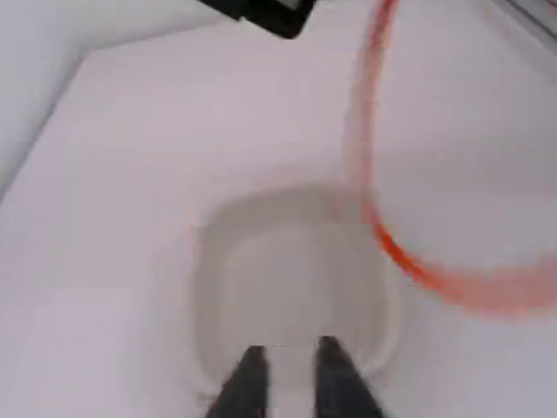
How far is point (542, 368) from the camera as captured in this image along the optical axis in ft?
1.01

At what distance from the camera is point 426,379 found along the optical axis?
12.61 inches

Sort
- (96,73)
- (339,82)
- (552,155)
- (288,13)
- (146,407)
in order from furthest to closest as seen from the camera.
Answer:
(96,73), (339,82), (552,155), (146,407), (288,13)

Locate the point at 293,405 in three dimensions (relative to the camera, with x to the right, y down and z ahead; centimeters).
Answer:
(0.8, 10.9, 28.1)

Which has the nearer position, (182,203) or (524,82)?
(182,203)

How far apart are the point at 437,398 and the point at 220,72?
0.55 meters

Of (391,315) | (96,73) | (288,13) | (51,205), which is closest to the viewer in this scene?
(288,13)

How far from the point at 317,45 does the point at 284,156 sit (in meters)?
0.27

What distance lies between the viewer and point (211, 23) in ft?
2.86

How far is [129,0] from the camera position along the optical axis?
844 millimetres

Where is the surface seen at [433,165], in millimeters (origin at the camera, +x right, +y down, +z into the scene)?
(148, -42, 471)

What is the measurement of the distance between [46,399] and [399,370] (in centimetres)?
25.0

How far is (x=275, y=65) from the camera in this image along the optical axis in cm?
69.7

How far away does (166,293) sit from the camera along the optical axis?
41.8cm

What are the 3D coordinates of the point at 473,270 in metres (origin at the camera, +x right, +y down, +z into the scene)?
(0.147, 0.046, 0.374)

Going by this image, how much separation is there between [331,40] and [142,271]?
46.1 cm

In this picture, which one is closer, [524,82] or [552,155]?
[552,155]

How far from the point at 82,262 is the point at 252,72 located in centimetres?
36.3

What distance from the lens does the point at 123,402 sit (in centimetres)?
35.1

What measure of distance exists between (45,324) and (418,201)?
0.33 metres

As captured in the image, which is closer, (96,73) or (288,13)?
(288,13)

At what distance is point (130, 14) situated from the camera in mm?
862

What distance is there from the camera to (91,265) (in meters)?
0.46
